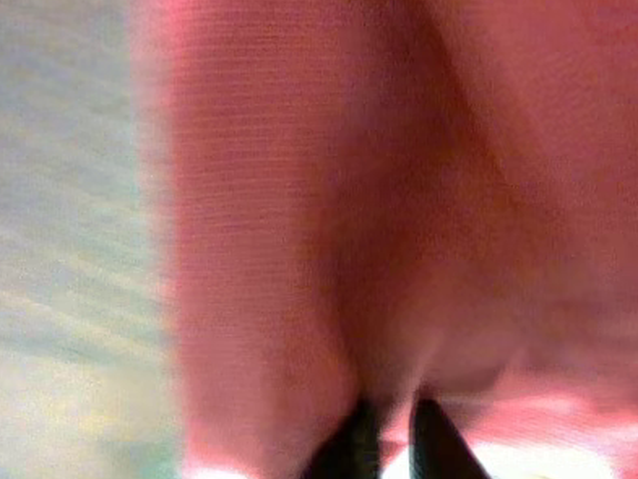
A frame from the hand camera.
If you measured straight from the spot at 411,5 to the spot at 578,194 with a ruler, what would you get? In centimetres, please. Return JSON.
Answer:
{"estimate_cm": 3.6}
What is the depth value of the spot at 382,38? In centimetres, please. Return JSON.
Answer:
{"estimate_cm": 7.0}
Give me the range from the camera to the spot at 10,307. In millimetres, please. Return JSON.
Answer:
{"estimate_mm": 109}
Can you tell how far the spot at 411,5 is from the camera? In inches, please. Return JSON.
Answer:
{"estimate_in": 2.6}
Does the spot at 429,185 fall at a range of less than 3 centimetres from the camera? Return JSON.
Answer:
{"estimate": false}
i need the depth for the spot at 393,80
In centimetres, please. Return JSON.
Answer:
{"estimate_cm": 7.2}
